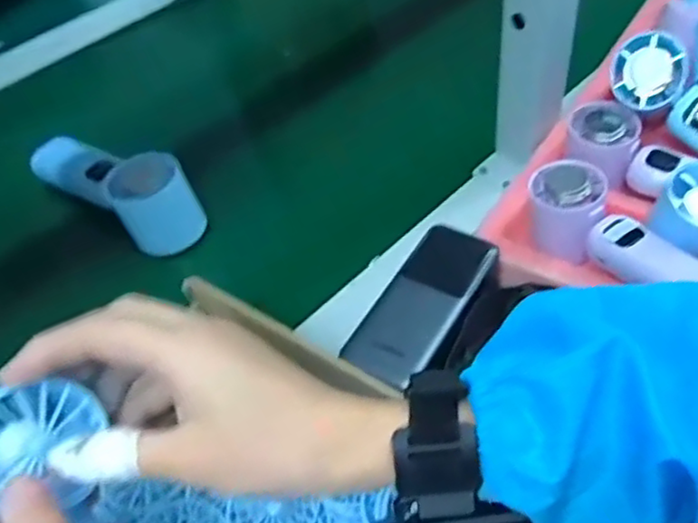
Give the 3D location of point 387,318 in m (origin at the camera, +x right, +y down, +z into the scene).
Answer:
(0.028, 0.037, 0.411)

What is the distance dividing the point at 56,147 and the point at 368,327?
0.325 m

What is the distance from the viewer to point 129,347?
0.270 meters

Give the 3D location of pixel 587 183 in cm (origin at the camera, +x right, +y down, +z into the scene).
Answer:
(16.7, -5.3, 43.7)

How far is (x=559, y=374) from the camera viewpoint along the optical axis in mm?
249

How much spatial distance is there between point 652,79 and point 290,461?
380mm

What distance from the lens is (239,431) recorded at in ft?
0.842

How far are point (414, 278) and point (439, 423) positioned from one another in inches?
6.75

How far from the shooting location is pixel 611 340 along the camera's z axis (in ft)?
0.813

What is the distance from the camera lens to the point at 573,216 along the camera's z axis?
424 millimetres

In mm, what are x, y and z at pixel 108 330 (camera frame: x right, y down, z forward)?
(-89, 29, 276)

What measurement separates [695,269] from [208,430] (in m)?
0.304

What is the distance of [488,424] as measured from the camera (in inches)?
10.08

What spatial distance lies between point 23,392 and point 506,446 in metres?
0.192

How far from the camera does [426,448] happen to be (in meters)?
0.257

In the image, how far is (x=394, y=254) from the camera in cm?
51.9

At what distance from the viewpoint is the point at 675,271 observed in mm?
388
